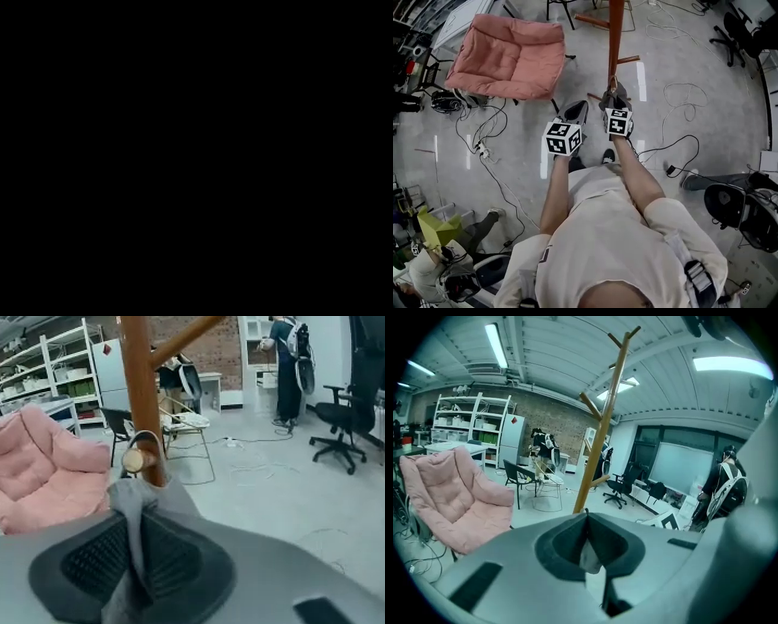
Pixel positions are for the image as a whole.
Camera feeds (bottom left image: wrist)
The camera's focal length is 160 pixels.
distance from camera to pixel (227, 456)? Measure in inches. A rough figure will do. 67 in
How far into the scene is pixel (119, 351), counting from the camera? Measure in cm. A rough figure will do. 185 cm
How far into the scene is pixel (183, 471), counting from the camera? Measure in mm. 1519 mm
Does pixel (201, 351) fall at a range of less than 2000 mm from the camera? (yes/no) no
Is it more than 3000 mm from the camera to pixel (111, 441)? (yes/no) no
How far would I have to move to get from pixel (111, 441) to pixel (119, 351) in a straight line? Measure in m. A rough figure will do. 1.41 m
